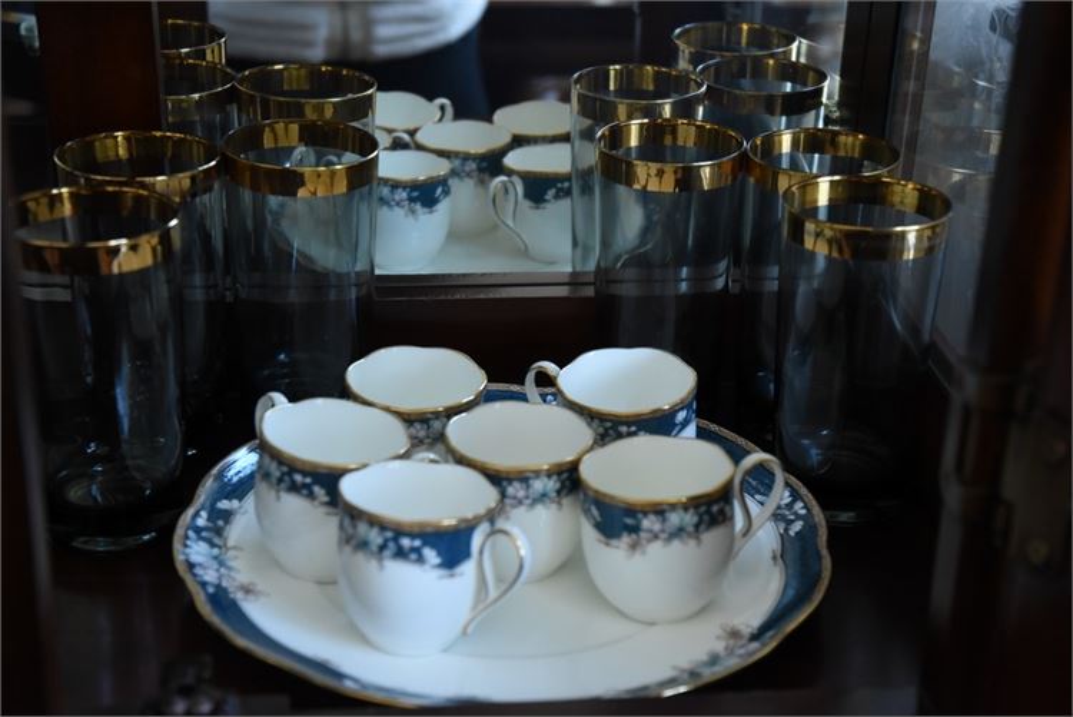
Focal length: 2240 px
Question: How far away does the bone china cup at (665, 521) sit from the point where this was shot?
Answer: 85.4 centimeters

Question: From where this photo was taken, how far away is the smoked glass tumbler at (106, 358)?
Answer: 94.3 centimeters

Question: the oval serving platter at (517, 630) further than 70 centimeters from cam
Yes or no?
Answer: yes

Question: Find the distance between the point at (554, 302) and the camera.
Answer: 105.7 centimeters

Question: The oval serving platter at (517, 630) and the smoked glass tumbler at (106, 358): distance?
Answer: 21.4 centimeters

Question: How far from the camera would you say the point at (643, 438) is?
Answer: 91.7 centimeters

